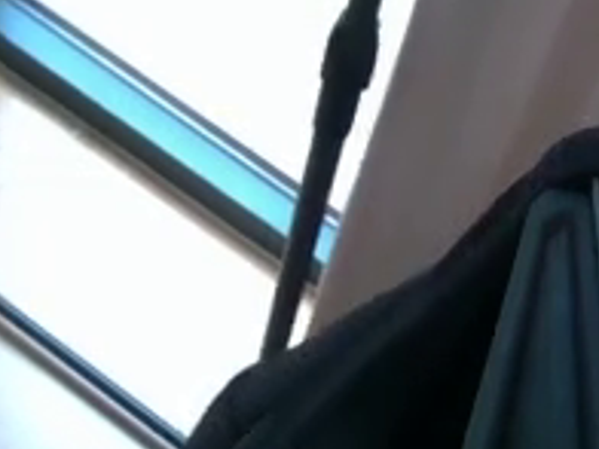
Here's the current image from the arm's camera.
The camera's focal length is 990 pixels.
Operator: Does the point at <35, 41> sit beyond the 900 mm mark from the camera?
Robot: Yes.
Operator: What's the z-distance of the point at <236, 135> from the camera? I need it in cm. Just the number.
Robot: 151.8
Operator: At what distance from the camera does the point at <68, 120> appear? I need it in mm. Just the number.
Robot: 1578
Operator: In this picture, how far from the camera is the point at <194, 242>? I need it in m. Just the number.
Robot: 1.480
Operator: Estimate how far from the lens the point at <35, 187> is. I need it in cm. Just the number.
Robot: 149.6
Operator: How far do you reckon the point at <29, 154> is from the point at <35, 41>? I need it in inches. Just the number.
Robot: 6.9
